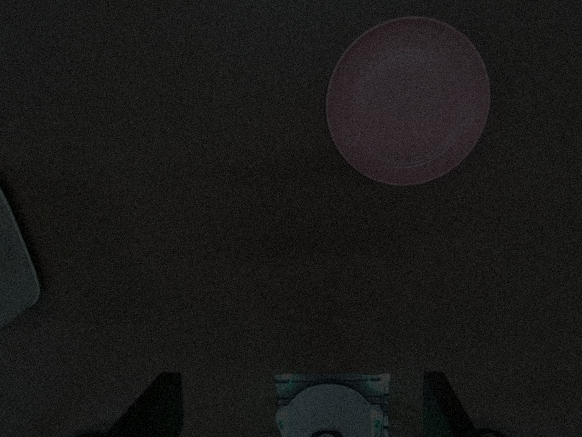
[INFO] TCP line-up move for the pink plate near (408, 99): 108mm to the right, 190mm up
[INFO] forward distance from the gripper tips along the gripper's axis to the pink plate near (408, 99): 362mm
